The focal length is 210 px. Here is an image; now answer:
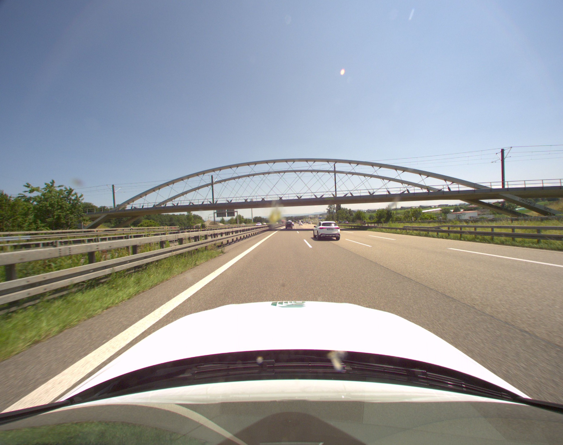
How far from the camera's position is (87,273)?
4309 millimetres

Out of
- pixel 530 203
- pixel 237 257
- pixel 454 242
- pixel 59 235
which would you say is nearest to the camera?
pixel 237 257

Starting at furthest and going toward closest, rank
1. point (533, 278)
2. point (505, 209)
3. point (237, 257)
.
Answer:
point (505, 209)
point (237, 257)
point (533, 278)

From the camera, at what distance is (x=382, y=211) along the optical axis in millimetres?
78134

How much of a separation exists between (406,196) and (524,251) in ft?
96.4

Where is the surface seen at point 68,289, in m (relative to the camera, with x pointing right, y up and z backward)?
(-3.86, -1.21, -3.76)

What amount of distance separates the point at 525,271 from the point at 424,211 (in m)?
58.2

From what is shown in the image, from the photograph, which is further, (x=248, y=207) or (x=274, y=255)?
(x=248, y=207)

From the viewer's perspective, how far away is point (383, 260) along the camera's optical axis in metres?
8.06

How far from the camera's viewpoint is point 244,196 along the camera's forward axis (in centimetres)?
4372

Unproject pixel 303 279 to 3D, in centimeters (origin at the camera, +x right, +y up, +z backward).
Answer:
(49, -154, -569)

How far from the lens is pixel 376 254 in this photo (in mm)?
9584

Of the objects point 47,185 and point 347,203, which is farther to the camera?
point 347,203

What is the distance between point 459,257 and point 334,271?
617cm

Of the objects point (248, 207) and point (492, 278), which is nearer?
point (492, 278)

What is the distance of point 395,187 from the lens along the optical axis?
37399 millimetres

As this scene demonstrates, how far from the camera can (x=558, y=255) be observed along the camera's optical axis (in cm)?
885

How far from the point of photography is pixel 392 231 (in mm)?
27583

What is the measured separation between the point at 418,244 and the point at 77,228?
3635 centimetres

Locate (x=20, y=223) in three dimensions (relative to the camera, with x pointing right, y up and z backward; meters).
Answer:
(-26.29, -0.17, -20.91)

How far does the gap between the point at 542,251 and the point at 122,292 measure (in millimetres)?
16606

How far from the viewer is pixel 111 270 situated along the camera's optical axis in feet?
15.1

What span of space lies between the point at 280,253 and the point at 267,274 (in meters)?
4.05
